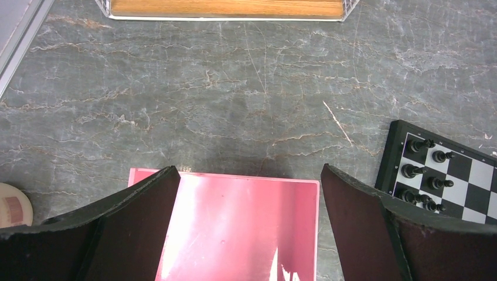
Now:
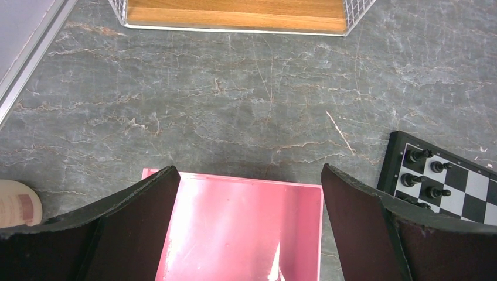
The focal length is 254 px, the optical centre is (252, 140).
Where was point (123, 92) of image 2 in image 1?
[111, 88]
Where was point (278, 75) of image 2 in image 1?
[272, 64]
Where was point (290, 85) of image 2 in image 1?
[285, 75]
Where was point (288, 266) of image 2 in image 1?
[285, 262]
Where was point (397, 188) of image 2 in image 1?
[397, 180]
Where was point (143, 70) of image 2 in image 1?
[131, 64]
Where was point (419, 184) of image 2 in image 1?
[421, 175]
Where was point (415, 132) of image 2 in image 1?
[416, 120]
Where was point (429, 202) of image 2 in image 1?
[431, 193]
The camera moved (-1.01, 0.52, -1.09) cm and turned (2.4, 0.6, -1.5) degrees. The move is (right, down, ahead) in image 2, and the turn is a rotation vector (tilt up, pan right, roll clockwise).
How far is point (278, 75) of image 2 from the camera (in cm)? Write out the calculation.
Match in image 1: (272, 64)
Lens distortion: small
Corrected for the turn = (272, 64) rotated by (-2.4, -0.6, 1.5) degrees = (271, 76)
Disparity in x = 271 - 278 = -7 px, too small to triangulate
Depth ≈ 33.7 cm
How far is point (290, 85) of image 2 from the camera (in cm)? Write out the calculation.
Match in image 1: (285, 75)
Lens distortion: small
Corrected for the turn = (285, 75) rotated by (-2.4, -0.6, 1.5) degrees = (284, 87)
Disparity in x = 284 - 290 = -6 px, too small to triangulate
Depth ≈ 33.7 cm
